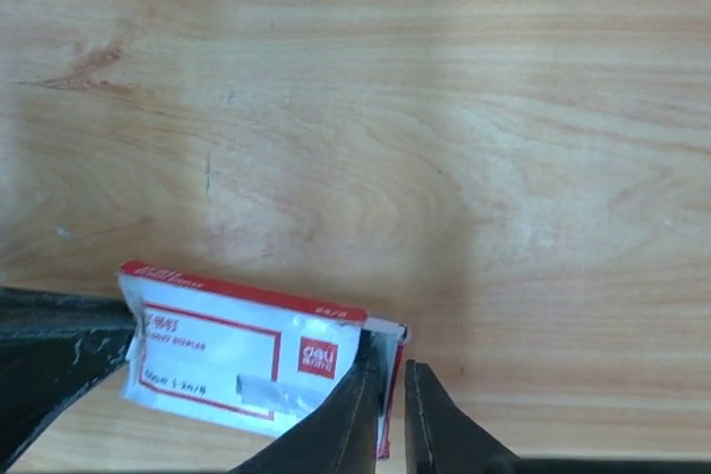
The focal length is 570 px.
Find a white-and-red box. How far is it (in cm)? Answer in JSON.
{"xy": [242, 350], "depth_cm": 15.4}
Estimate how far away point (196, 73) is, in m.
0.144
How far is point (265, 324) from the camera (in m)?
0.151
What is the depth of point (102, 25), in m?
0.141
